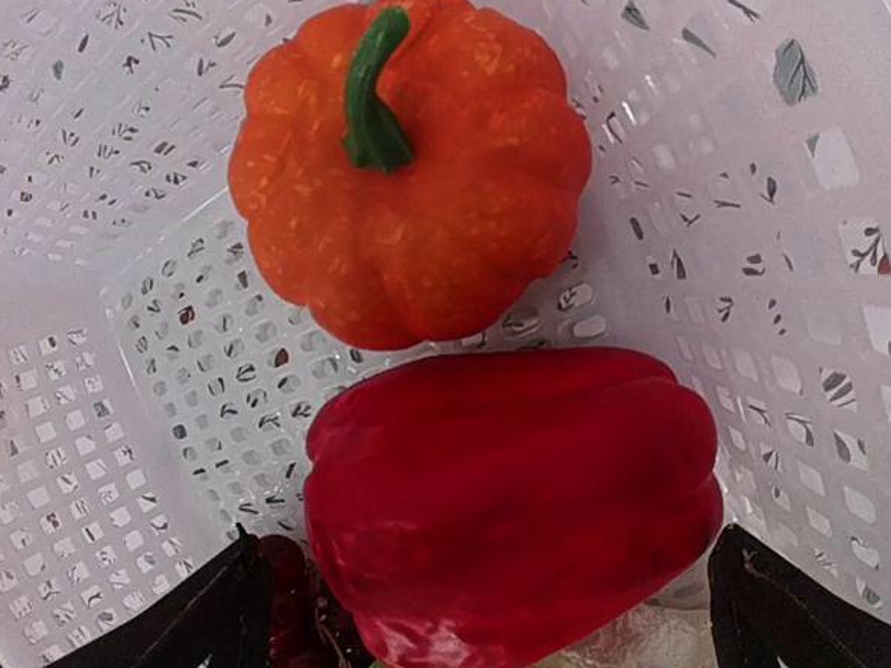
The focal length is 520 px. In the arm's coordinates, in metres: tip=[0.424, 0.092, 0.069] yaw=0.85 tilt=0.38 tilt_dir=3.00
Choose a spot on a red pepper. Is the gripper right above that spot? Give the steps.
Red pepper: at (511, 502)
Going straight down, the gripper lands at: (489, 566)
Offset right in the picture ≈ 0.005 m
Offset up in the picture ≈ 0.018 m
Picture right, in the arm's axes = (cos(yaw), sin(yaw)) = (cos(0.85), sin(0.85)) = (0.660, 0.751)
Picture up, in the arm's axes = (-sin(yaw), cos(yaw)) = (-0.751, 0.660)
Move = offset right × picture right + offset up × picture up = 0.005 × (0.660, 0.751) + 0.018 × (-0.751, 0.660) = (-0.010, 0.016) m
Goal = tip + move = (0.424, 0.092) + (-0.010, 0.016) = (0.414, 0.108) m
Distance to move = √((-0.010)² + 0.016²) = 0.019 m
Lined up (within 0.02 m)? 0.019 < 0.02, so yes
